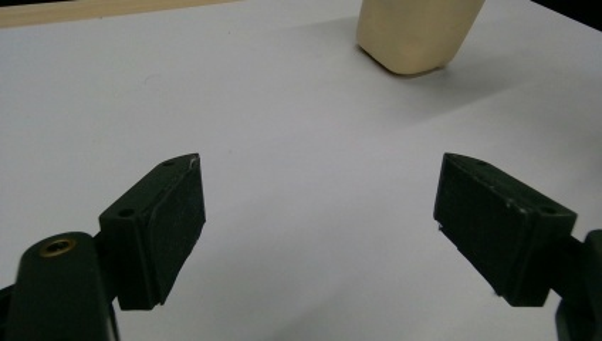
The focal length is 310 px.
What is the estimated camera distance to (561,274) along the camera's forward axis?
0.070 meters

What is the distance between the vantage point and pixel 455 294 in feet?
0.538

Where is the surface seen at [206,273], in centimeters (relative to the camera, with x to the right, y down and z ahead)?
(-4.8, 5.2, 15.6)

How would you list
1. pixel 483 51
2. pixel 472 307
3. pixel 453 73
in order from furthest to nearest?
pixel 483 51 > pixel 453 73 > pixel 472 307

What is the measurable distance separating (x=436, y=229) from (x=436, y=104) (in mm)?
134

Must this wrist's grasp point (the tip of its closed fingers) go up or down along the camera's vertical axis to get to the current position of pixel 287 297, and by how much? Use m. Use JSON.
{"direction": "down", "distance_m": 0.056}

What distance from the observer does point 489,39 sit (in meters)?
0.379

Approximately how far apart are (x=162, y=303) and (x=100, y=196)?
133 millimetres

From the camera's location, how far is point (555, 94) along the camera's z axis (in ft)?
1.025

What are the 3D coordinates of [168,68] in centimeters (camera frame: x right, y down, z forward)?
(-11.4, -8.7, 26.3)

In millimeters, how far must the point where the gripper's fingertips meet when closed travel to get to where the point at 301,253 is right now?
68

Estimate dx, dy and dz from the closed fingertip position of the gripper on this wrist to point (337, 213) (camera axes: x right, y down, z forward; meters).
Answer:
(0.012, 0.019, 0.075)

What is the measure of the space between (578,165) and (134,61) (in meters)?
0.377

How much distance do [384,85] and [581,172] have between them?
170 mm

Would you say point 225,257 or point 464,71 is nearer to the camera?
point 225,257

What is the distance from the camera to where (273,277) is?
0.158 m

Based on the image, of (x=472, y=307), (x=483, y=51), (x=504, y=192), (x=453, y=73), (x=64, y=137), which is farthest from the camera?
(x=483, y=51)

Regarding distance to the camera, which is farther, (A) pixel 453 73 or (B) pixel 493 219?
(A) pixel 453 73

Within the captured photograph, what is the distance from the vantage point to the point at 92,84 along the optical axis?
23.8 centimetres

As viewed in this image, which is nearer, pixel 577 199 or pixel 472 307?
pixel 472 307

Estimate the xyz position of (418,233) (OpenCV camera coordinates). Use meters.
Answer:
(0.071, 0.038, 0.186)

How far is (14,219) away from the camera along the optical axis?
161 millimetres

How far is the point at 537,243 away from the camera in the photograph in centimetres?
7.0

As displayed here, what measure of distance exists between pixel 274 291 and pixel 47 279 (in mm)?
112

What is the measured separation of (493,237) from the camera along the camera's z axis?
0.079 metres

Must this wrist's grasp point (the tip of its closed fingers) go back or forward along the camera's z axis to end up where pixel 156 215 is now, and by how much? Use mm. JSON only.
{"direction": "back", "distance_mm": 43}

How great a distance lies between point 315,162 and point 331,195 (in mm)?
28
